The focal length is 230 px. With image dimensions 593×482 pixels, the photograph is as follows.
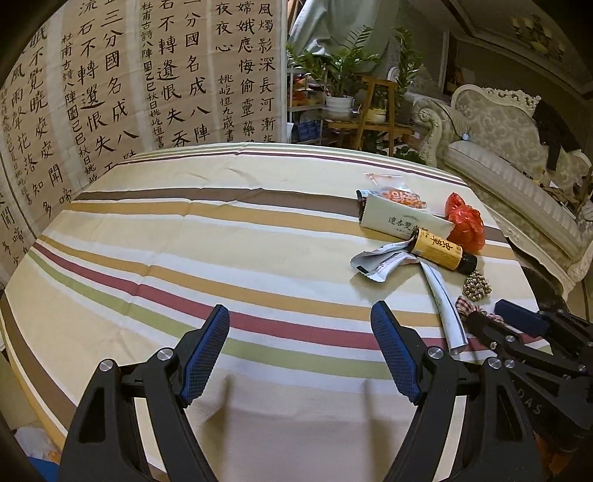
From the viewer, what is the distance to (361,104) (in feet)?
3.389

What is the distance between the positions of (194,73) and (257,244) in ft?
2.730

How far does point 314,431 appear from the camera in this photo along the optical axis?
3.77 inches

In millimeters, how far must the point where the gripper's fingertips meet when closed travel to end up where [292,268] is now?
54

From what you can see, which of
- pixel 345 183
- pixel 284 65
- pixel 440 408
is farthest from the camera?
pixel 284 65

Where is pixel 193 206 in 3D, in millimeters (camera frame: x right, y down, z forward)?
(-124, -50, 242)

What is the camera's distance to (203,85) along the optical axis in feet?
2.105

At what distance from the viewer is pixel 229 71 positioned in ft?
2.172

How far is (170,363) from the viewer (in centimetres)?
6.6

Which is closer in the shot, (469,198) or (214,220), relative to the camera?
(214,220)

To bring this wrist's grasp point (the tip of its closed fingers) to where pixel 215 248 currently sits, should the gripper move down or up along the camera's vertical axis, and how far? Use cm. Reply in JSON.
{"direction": "up", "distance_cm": 3.5}

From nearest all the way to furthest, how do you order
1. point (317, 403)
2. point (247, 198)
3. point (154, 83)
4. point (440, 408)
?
point (440, 408) < point (317, 403) < point (247, 198) < point (154, 83)

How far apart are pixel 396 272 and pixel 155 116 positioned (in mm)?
894

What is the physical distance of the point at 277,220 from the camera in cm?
22.5

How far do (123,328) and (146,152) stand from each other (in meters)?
0.485

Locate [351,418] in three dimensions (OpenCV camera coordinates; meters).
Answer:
(0.029, 0.096, 0.101)

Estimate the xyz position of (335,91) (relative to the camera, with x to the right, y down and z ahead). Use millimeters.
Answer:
(197, -870, 1029)

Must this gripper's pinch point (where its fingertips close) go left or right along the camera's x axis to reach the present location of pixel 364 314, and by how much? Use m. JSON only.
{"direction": "right", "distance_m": 0.046}

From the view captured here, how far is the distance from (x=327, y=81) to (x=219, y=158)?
3.474 feet

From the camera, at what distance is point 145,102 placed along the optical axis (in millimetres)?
539

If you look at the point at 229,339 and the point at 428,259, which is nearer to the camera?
the point at 229,339

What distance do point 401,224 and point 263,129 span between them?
3.101 feet

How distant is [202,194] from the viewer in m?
0.260

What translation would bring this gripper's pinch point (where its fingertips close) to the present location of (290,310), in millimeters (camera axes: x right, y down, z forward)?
(-6, 7, 23)

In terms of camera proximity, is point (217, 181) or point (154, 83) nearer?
point (217, 181)

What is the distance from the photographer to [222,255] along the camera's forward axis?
0.620 ft

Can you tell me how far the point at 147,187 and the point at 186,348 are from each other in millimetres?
316
